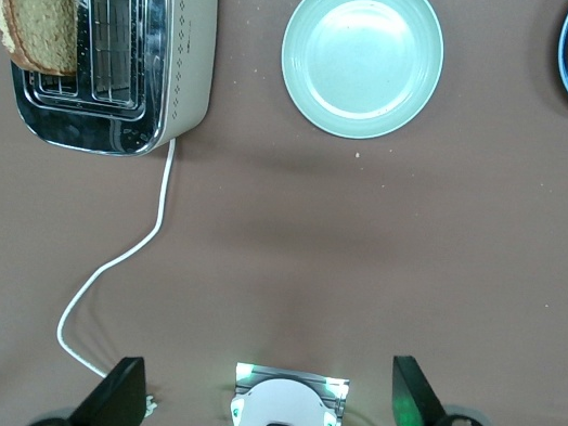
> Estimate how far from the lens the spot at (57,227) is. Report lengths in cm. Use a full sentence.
The estimated depth of the spot at (57,227) from the camera is 67.1 cm.
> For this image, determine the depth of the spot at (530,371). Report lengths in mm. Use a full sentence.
Relative to the camera, the spot at (530,371) sits at a depth of 675 mm.
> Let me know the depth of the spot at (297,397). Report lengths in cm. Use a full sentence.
The spot at (297,397) sits 69.8 cm from the camera.
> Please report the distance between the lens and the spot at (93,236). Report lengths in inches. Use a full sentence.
Along the camera's viewing axis, the spot at (93,236) is 26.4 in out.
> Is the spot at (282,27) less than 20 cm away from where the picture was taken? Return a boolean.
false
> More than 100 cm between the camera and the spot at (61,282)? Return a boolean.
false
